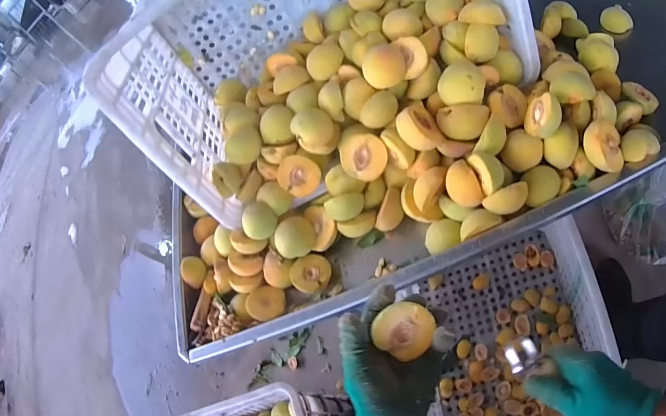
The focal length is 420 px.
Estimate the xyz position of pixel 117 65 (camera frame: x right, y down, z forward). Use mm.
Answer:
(-290, -187, 479)

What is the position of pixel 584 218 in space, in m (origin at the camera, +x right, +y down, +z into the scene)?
(0.542, 0.022, 0.784)

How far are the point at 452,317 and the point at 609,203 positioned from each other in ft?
1.448

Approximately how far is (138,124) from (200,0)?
281mm

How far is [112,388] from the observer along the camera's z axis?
1295 mm

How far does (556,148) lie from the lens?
47.1 cm

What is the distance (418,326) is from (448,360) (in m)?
0.547

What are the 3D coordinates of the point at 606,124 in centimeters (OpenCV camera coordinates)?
(33.0, -10.4, 41.9)

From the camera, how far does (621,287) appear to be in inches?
30.64

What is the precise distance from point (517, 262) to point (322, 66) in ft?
1.956

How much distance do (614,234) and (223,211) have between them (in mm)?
799

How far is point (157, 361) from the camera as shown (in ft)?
4.055

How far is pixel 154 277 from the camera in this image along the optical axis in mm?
1403

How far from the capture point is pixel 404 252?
581 mm

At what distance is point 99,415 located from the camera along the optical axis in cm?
131.2

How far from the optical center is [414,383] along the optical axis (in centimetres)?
36.2

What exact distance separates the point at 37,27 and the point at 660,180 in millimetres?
11691

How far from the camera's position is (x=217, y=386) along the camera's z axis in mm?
1083
